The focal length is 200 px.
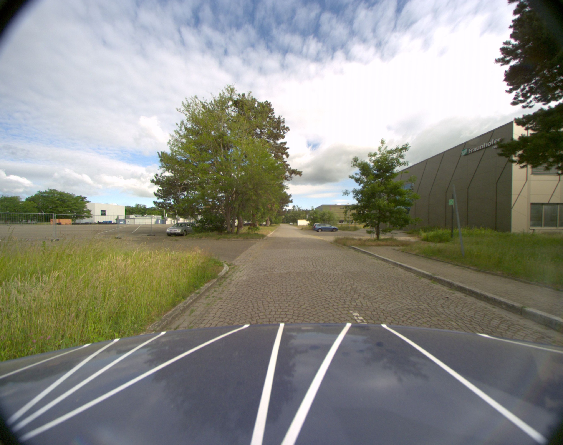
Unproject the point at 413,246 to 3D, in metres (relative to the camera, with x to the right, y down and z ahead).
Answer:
(8.19, 1.33, 12.36)

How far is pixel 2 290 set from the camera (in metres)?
3.00

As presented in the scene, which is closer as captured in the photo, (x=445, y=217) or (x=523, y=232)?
(x=523, y=232)

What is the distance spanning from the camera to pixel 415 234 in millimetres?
23067

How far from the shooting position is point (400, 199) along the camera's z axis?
1281 cm

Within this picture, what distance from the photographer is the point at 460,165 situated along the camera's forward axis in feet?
71.0

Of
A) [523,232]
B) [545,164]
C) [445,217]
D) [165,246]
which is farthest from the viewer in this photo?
[445,217]

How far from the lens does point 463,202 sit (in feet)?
69.7

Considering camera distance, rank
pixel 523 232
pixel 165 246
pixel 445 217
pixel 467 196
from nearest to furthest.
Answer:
pixel 165 246 < pixel 523 232 < pixel 467 196 < pixel 445 217

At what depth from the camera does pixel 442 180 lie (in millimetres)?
24085

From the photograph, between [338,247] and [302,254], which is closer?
[302,254]

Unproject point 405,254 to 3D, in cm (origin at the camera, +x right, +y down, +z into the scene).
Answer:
(602, 144, 971)

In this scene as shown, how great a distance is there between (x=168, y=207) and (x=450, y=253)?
86.0ft

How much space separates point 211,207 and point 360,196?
619 inches

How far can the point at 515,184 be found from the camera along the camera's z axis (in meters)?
16.7

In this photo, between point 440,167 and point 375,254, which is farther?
point 440,167

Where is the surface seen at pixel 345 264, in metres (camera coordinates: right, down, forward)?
(2.55, 1.61, 7.96)

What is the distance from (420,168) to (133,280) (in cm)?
3428

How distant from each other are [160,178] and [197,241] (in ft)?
37.0

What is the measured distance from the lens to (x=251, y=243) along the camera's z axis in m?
15.3

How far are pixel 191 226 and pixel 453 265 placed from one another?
922 inches

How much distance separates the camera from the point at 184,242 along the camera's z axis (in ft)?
52.0

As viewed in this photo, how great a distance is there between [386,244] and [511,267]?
7281 millimetres
